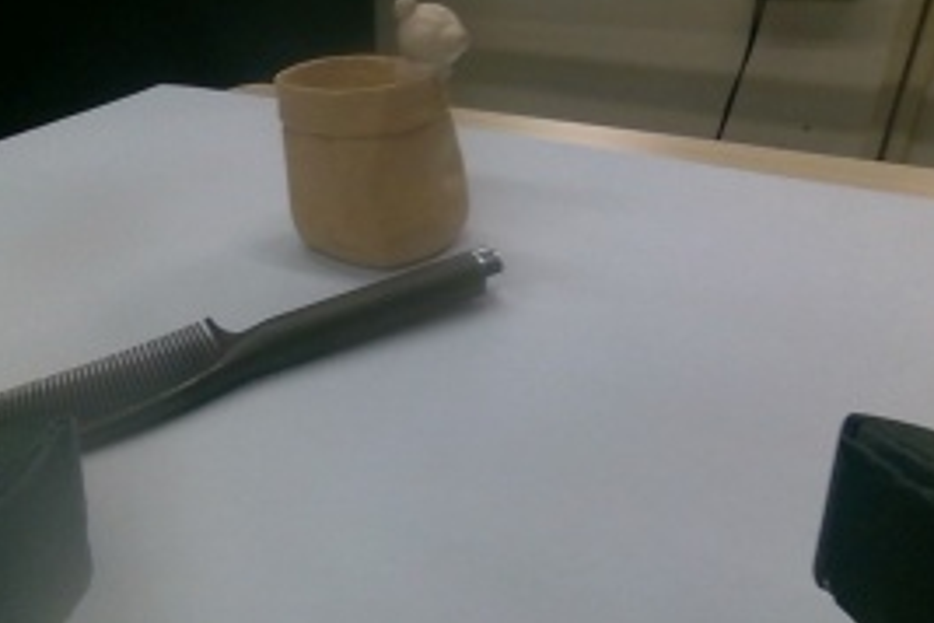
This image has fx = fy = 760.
If I want to set a napkin beside the tan cup on the side away from the comb, which side of the tan cup is that in the image, left or right?
=> Right.
Viewing this photo upside down, on which side of the tan cup does the comb appear: left or right?
=> Right.
